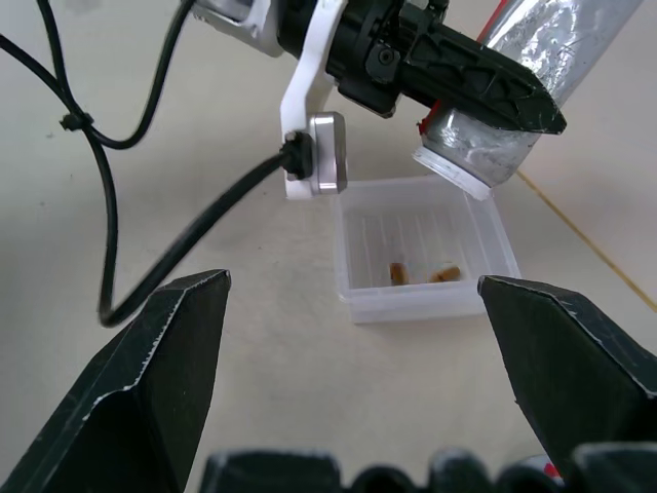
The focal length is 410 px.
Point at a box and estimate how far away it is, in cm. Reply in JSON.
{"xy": [421, 223], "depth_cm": 28.7}
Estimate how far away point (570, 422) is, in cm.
7.0
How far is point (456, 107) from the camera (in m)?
0.172
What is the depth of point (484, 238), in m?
0.275
